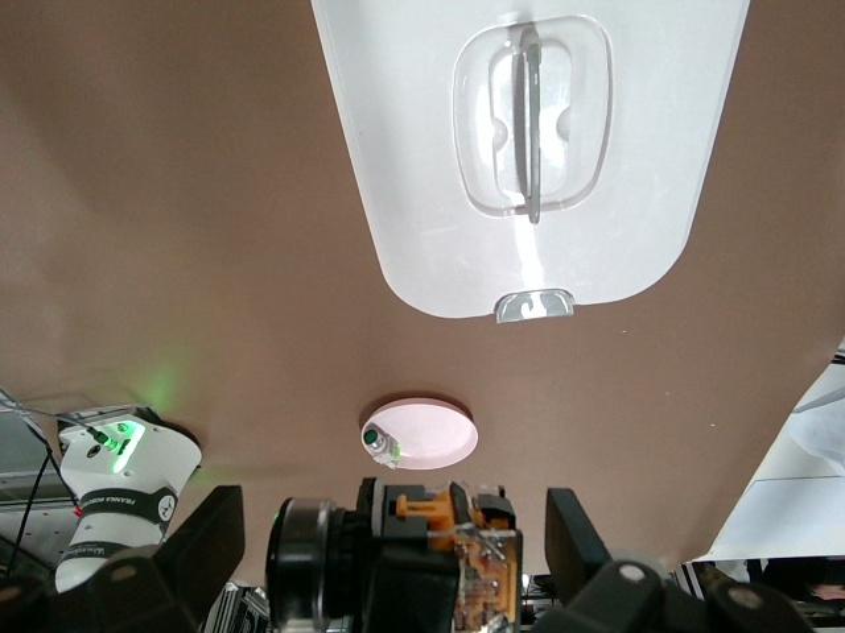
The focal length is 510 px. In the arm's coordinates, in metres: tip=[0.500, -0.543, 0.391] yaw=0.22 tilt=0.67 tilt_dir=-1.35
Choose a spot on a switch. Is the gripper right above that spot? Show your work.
Switch: at (461, 553)
Spot straight below the gripper: (405, 164)
Gap right in the image ≈ 0.022 m
Gap up in the image ≈ -0.016 m
Image right, in the arm's axes = (cos(yaw), sin(yaw)) = (cos(0.22), sin(0.22)) = (0.976, 0.218)
Image up, in the arm's axes = (-sin(yaw), cos(yaw)) = (-0.218, 0.976)
Move = gap right * image right + gap up * image up = 0.022 * (0.976, 0.218) + (-0.016) * (-0.218, 0.976) = (0.025, -0.011) m
New position = tip + move = (0.500, -0.543) + (0.025, -0.011) = (0.525, -0.554) m
Length of the move = sqrt(0.025^2 + (-0.011)^2) = 0.027 m
Lined up (within 0.02 m)? 0.027 >= 0.02, so no
